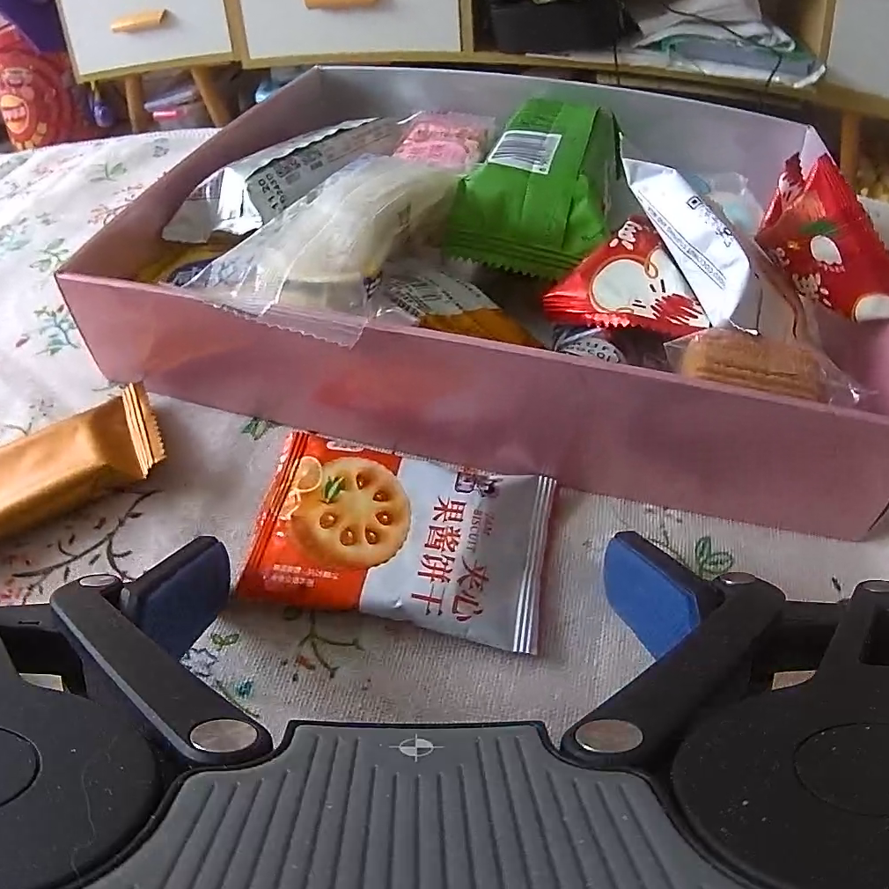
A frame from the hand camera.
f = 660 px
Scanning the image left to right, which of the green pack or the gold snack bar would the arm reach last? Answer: The green pack.
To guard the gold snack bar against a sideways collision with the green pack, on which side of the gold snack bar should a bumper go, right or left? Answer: Right.
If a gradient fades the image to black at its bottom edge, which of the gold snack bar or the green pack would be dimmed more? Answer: The gold snack bar.
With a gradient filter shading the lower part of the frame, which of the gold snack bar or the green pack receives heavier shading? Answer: The gold snack bar.
